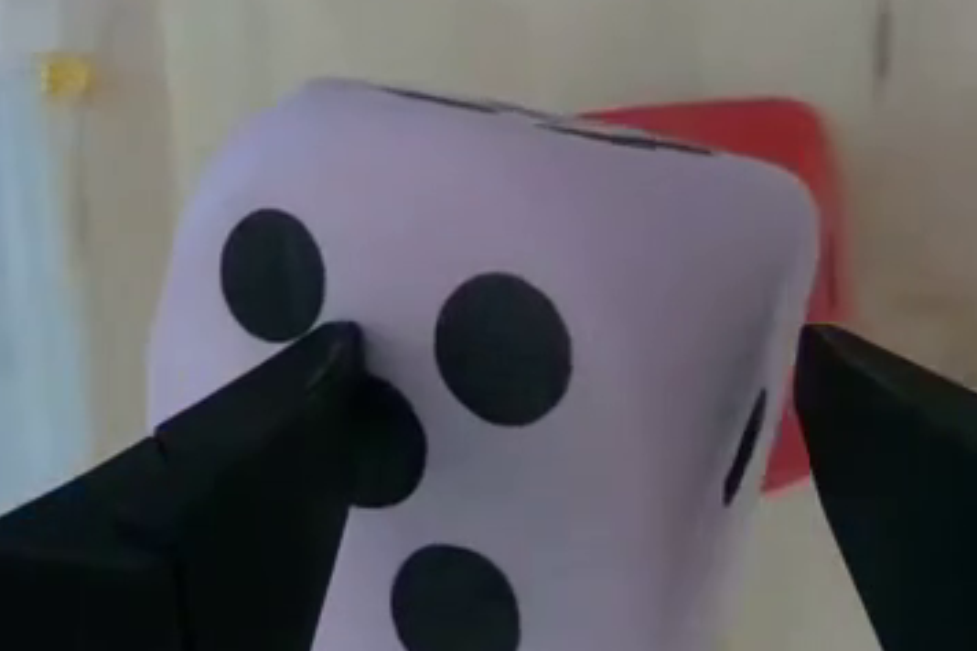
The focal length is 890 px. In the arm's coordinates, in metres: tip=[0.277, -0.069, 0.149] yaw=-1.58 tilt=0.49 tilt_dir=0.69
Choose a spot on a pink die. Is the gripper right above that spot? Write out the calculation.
Pink die: at (487, 405)
Where the gripper would land: (569, 365)
Error right in the picture ~ -0.007 m
Error up in the picture ~ -0.003 m
Picture right, in the arm's axes = (cos(yaw), sin(yaw)) = (cos(-1.58), sin(-1.58)) = (-0.009, -1.000)
Picture up, in the arm's axes = (-sin(yaw), cos(yaw)) = (1.000, -0.009)
Move = error right * picture right + error up * picture up = -0.007 * (-0.009, -1.000) + (-0.003) * (1.000, -0.009) = (-0.003, 0.007) m
Target = tip + move = (0.277, -0.069) + (-0.003, 0.007) = (0.274, -0.062) m
Length of the move = sqrt((-0.003)**2 + 0.007**2) = 0.008 m
Lined up (within 0.02 m)? 0.008 < 0.02, so yes
